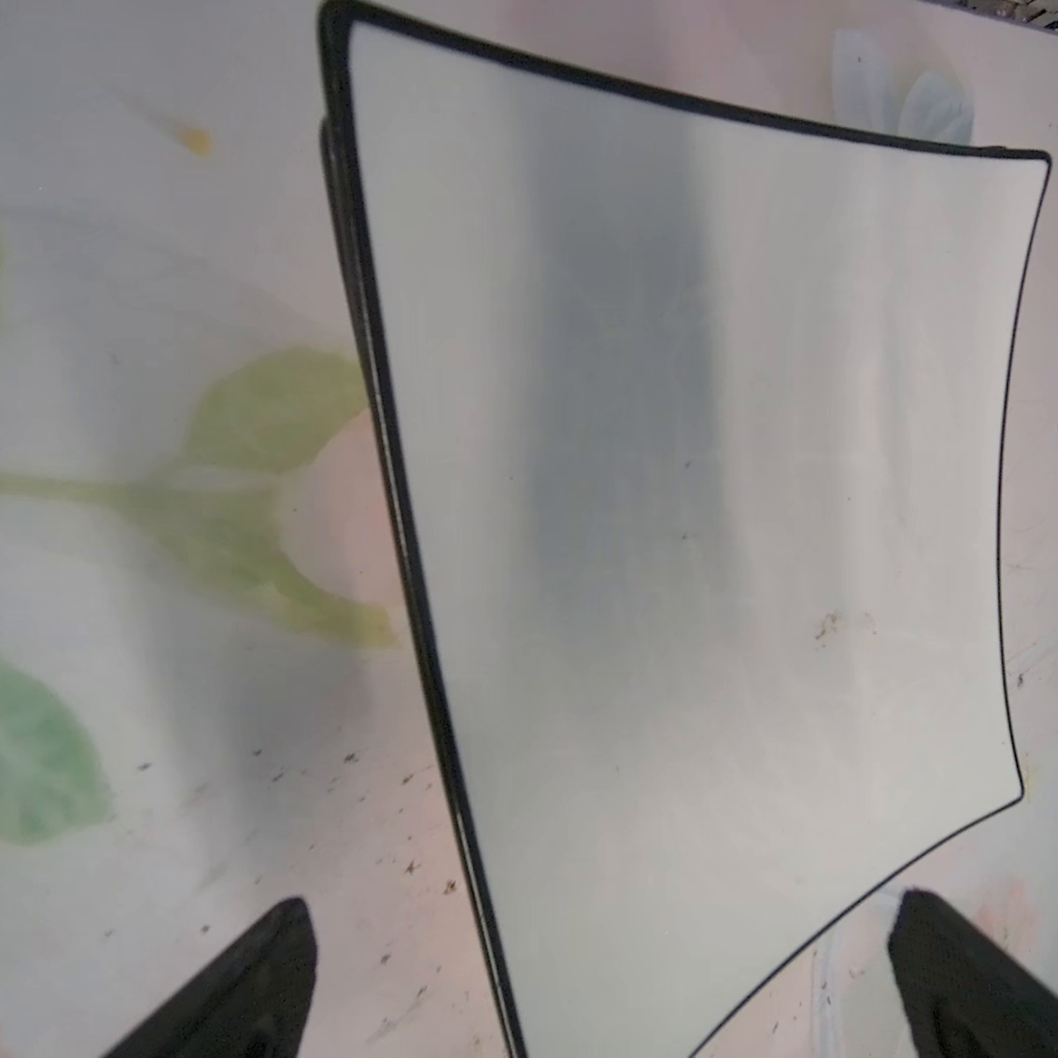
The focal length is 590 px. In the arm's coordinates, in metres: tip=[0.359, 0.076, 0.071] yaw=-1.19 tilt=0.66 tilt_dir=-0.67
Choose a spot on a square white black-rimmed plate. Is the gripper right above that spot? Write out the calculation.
Square white black-rimmed plate: pixel (722, 402)
Going straight down, the gripper lands at: (454, 769)
Error right in the picture ≈ 0.080 m
Error up in the picture ≈ 0.085 m
Picture right, in the arm's axes = (cos(yaw), sin(yaw)) = (cos(-1.19), sin(-1.19)) = (0.372, -0.928)
Picture up, in the arm's axes = (-sin(yaw), cos(yaw)) = (0.928, 0.372)
Move = error right * picture right + error up * picture up = 0.080 * (0.372, -0.928) + 0.085 * (0.928, 0.372) = (0.109, -0.043) m
New position = tip + move = (0.359, 0.076) + (0.109, -0.043) = (0.468, 0.033) m
Distance to move = sqrt(0.109^2 + (-0.043)^2) = 0.117 m
Lined up (within 0.02 m)? 0.117 >= 0.02, so no
